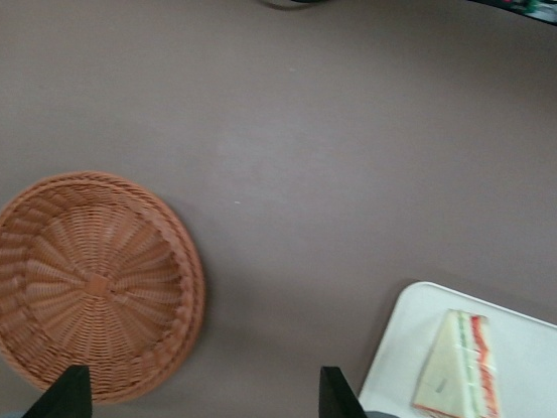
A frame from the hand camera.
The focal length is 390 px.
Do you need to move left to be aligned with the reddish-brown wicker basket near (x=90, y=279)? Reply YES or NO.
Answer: YES
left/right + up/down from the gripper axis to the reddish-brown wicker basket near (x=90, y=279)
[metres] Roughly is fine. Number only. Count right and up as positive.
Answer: (-0.18, -0.05)
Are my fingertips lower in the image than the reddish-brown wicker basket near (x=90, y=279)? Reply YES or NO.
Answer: YES
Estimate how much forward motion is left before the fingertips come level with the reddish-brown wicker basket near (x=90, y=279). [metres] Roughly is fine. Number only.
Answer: 0.36
